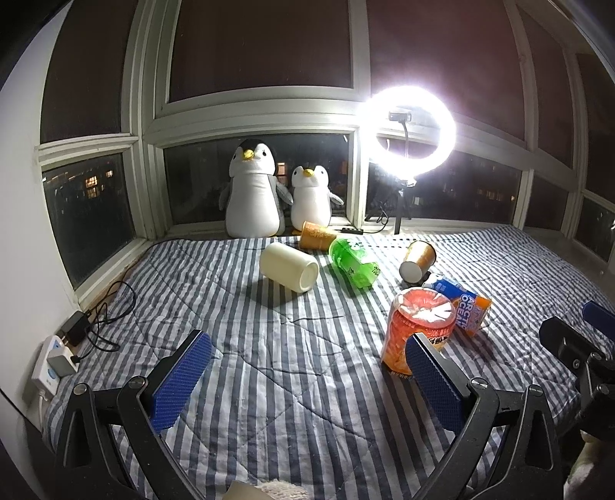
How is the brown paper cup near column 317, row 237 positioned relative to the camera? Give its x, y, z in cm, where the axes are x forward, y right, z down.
(57.9, 2.1, -6.2)

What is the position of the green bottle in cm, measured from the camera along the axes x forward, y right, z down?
(47.6, 8.2, -1.6)

